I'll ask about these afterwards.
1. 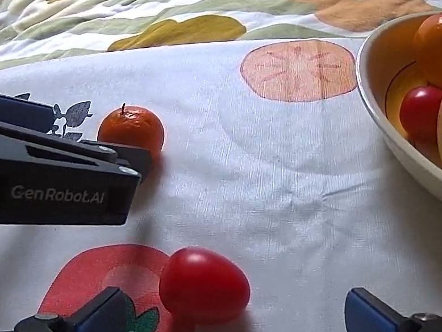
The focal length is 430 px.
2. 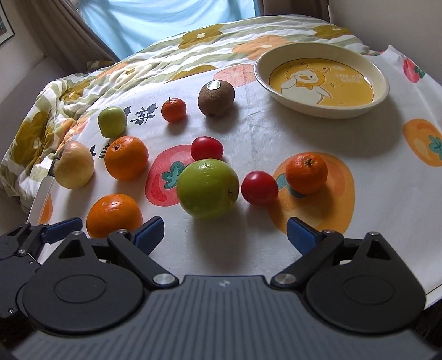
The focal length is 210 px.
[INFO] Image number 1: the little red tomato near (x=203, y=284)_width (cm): 3.5
